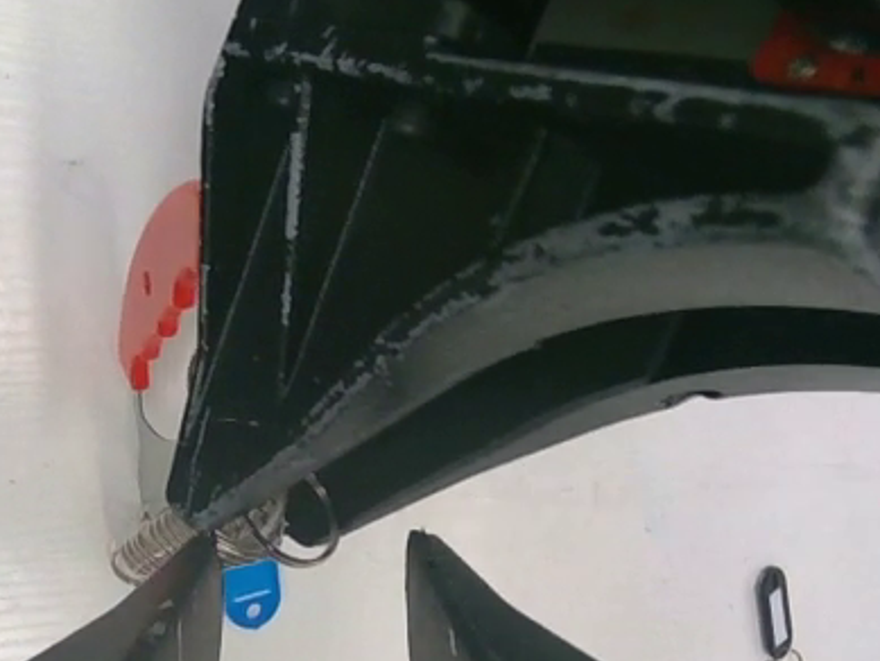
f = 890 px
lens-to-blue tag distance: 30.6cm
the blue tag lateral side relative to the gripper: left
